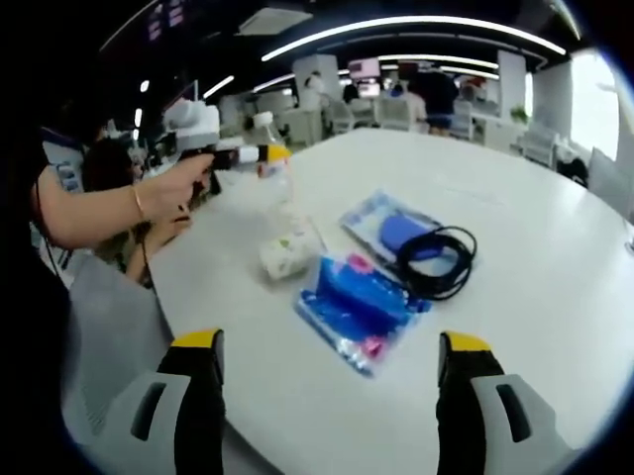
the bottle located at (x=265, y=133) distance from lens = 12.3 inches.
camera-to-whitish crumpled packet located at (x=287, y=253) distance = 10.0 inches.
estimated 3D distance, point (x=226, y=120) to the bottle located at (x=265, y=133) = 208.1 inches.
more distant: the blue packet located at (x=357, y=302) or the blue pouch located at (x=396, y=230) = The blue pouch.
